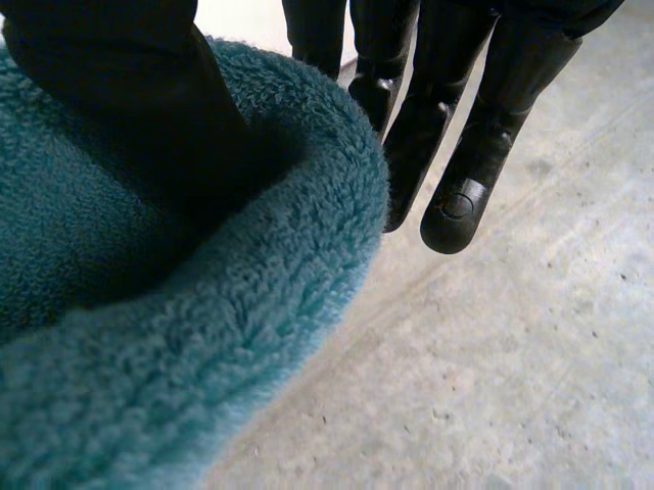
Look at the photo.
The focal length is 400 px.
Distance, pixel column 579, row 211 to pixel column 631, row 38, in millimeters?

540

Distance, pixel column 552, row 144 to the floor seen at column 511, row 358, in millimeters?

467

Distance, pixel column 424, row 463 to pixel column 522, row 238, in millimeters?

418

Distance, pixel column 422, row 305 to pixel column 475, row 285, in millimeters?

99

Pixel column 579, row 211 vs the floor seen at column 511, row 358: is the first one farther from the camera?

yes

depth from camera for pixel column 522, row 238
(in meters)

0.723

